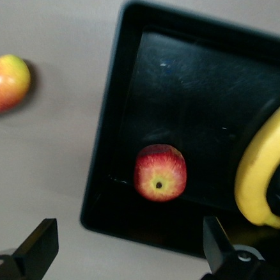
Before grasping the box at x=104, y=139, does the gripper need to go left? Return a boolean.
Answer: true
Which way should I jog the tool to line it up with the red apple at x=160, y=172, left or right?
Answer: right
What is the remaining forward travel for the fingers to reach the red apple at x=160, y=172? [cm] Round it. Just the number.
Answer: 12
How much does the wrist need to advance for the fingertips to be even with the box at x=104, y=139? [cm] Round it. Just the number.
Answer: 11
